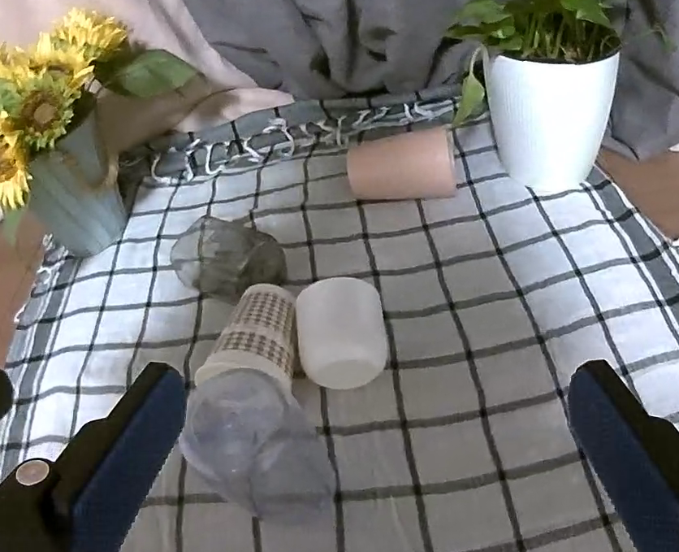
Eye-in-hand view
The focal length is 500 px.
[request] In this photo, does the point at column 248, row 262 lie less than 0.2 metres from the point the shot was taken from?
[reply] No
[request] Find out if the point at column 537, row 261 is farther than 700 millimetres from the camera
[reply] No
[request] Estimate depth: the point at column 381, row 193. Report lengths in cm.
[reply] 50.8 centimetres or so.
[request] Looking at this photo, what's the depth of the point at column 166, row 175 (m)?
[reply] 0.634 metres.
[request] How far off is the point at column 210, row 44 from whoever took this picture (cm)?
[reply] The camera is 61.5 centimetres from the point at column 210, row 44.
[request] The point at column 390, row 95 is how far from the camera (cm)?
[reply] The point at column 390, row 95 sits about 60.3 centimetres away.
